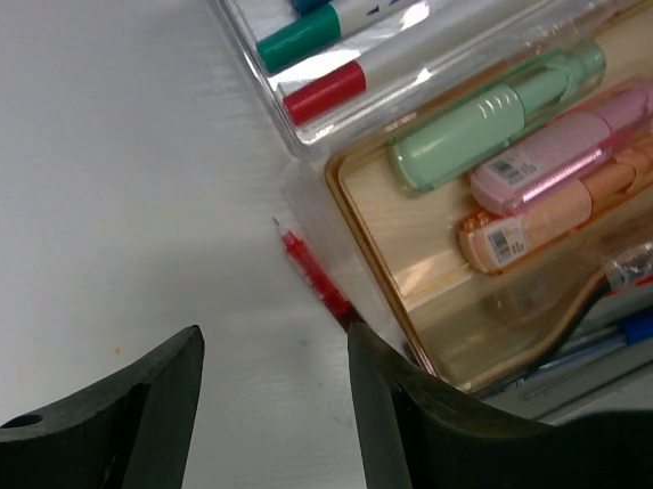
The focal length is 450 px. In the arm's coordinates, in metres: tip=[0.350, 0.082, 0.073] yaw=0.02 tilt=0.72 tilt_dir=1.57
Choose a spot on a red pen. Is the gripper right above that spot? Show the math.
Red pen: pixel (337, 304)
Going straight down, the gripper lands at: (276, 304)
Offset right in the image: about 0.027 m
Offset up in the image: about -0.001 m
Image right, in the arm's axes = (cos(yaw), sin(yaw)) = (cos(0.02), sin(0.02)) = (1.000, 0.020)
Image up, in the arm's axes = (-sin(yaw), cos(yaw)) = (-0.020, 1.000)
Move = offset right * image right + offset up * image up = 0.027 * (1.000, 0.020) + (-0.001) * (-0.020, 1.000) = (0.027, 0.000) m
Goal = tip + move = (0.350, 0.082) + (0.027, 0.000) = (0.377, 0.082) m
Length of the move = sqrt(0.027^2 + 0.000^2) = 0.027 m
Lined up (within 0.02 m)? 0.027 >= 0.02, so no
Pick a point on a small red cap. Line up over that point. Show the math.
Small red cap: pixel (342, 84)
Going straight down, the gripper lands at: (276, 304)
Offset right in the image: about 0.027 m
Offset up in the image: about 0.086 m
Image right, in the arm's axes = (cos(yaw), sin(yaw)) = (cos(0.02), sin(0.02)) = (1.000, 0.020)
Image up, in the arm's axes = (-sin(yaw), cos(yaw)) = (-0.020, 1.000)
Move = offset right * image right + offset up * image up = 0.027 * (1.000, 0.020) + 0.086 * (-0.020, 1.000) = (0.025, 0.087) m
Goal = tip + move = (0.350, 0.082) + (0.025, 0.087) = (0.375, 0.169) m
Length of the move = sqrt(0.025^2 + 0.087^2) = 0.091 m
Already lined up (within 0.02 m)? 0.091 >= 0.02, so no
